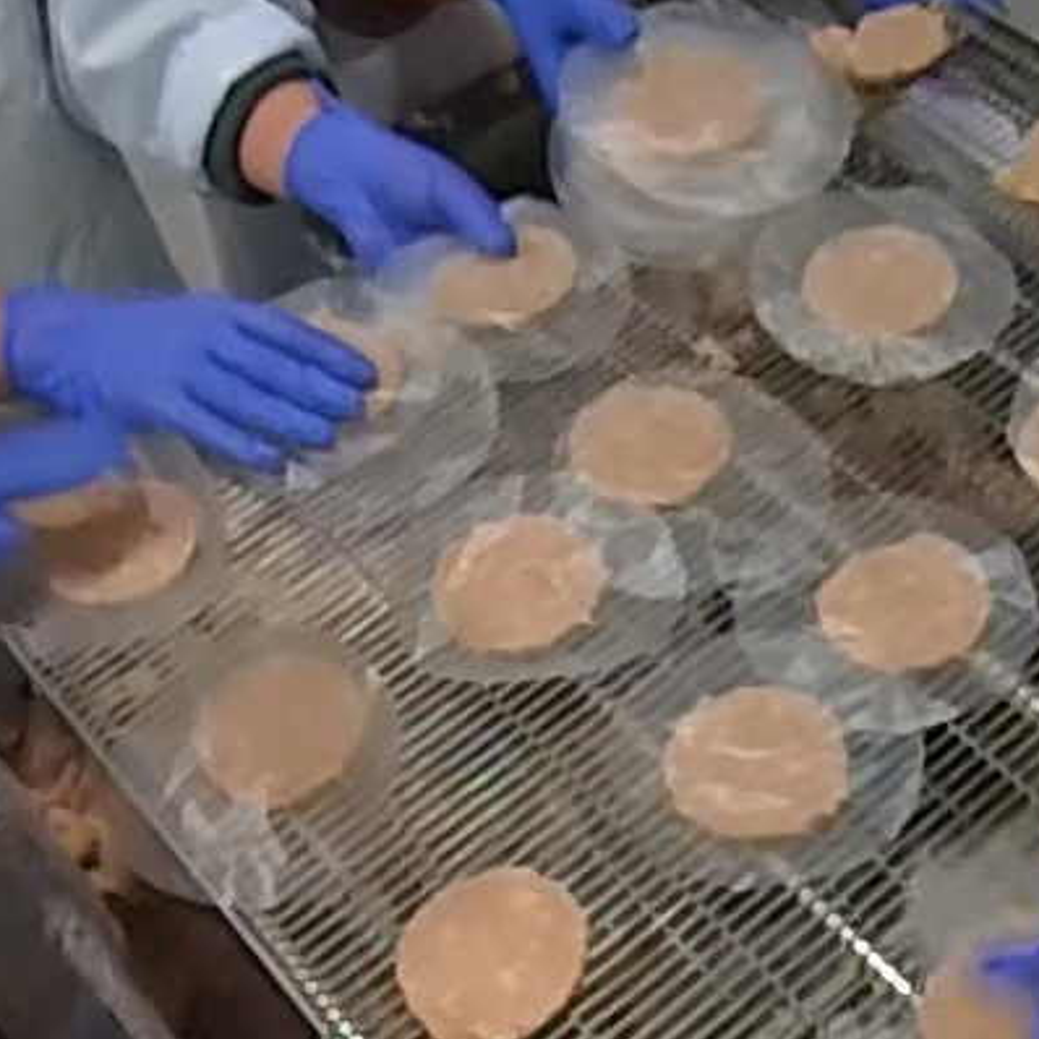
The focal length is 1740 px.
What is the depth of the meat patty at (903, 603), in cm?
72.7
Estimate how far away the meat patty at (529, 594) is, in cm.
74.9
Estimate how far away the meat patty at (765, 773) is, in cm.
69.3
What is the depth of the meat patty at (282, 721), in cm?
72.0
